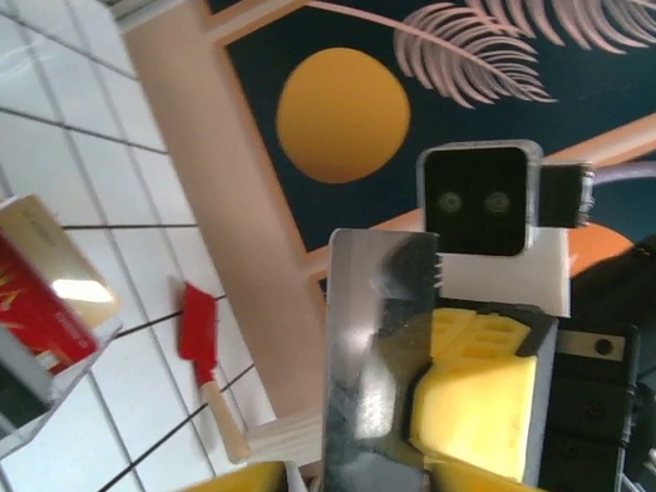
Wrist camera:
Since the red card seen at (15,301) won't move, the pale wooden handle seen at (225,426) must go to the left in the image to meet it.
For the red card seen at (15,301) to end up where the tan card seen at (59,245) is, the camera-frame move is 1cm right, 3cm up and 3cm forward.
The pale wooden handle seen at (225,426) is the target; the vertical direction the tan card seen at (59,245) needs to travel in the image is down.
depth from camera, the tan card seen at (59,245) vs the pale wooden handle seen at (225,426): closer
